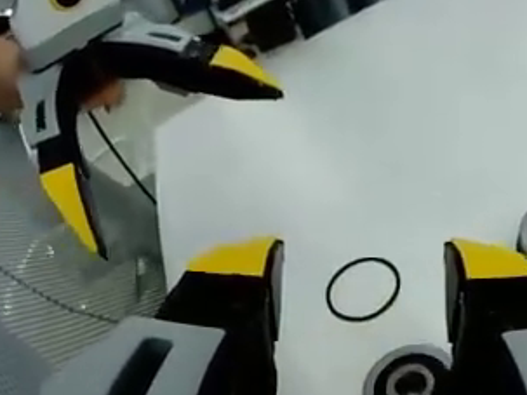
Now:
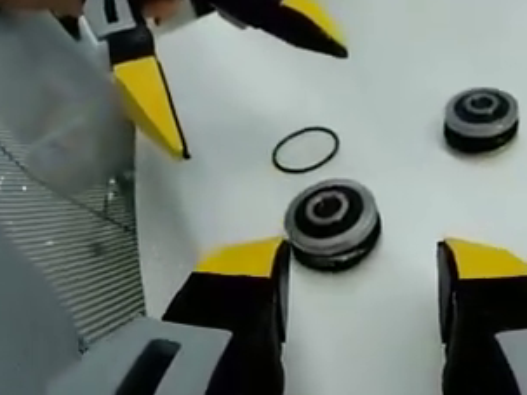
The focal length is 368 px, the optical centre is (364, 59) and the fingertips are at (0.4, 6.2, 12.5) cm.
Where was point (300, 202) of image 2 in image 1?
[377, 376]
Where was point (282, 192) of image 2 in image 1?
[346, 347]
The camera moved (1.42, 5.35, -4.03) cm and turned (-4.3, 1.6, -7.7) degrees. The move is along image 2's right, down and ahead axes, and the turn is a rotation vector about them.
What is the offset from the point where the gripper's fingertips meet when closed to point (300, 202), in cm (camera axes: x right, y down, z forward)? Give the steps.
In image 1: (377, 376)
Lens distortion: too large to triangulate
Estimated depth ~ 15.6 cm
Right of the camera ~ -2.9 cm
Down from the camera ~ 6.5 cm
Offset = (right, down, depth) - fingertips = (-2.9, 6.5, 15.6) - (0.4, 6.2, 12.5) = (-3.3, 0.3, 3.1) cm
Between the fingers? no
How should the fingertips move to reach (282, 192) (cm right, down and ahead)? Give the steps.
In image 1: (346, 347)
Lens distortion: too large to triangulate
Estimated depth ~ 18.9 cm
Right of the camera ~ -4.5 cm
Down from the camera ~ 7.3 cm
Offset = (right, down, depth) - fingertips = (-4.5, 7.3, 18.9) - (0.4, 6.2, 12.5) = (-4.9, 1.1, 6.4) cm
Between the fingers? no
